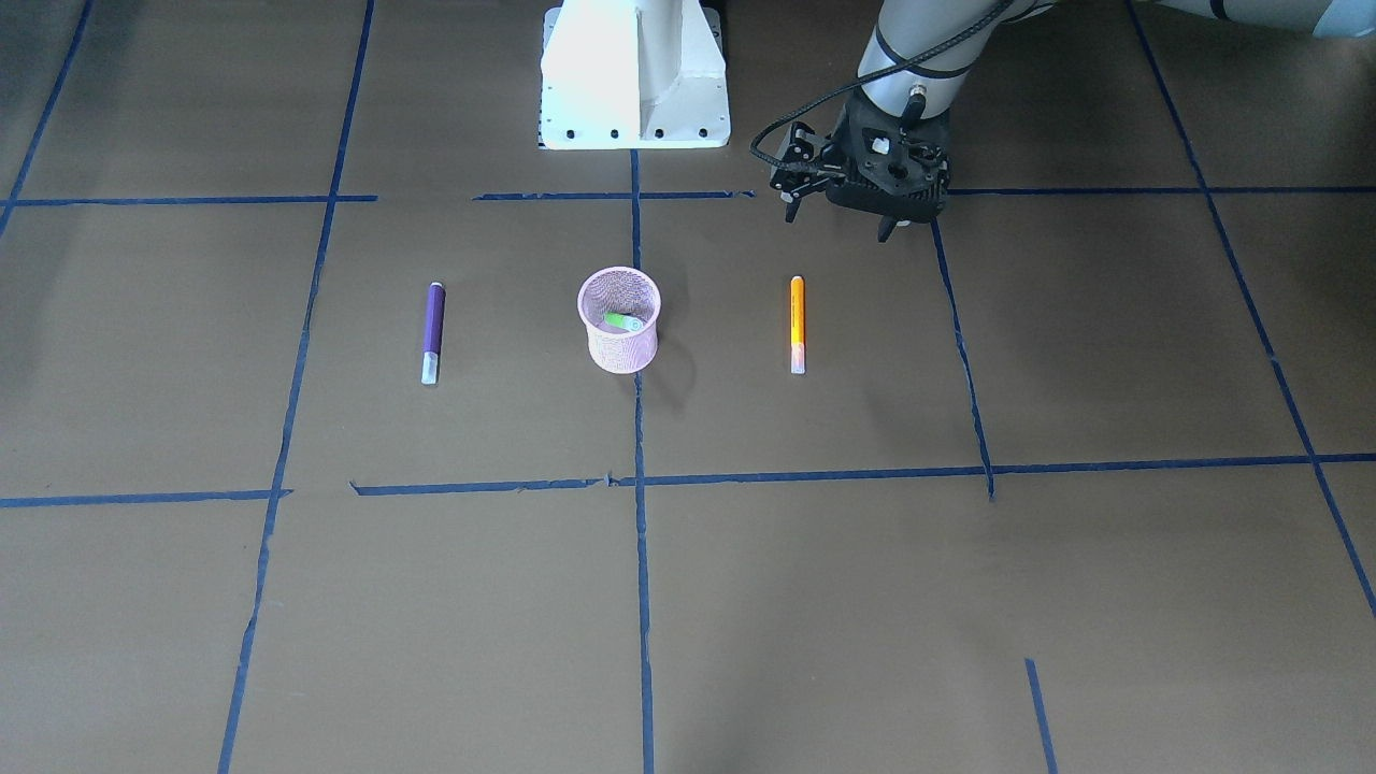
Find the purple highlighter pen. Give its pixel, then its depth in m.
(434, 326), 0.893 m
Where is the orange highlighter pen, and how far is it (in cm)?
(797, 288), 93.6 cm
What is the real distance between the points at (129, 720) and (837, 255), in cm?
92.2
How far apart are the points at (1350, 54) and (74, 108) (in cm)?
190.6
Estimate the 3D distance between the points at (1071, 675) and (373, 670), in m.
0.71
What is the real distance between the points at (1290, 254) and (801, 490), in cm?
77.2
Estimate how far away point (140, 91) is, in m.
1.02
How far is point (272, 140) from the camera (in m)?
1.00
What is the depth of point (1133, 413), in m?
0.89
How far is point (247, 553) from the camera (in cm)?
78.3
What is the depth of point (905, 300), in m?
0.95
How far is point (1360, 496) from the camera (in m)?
0.86
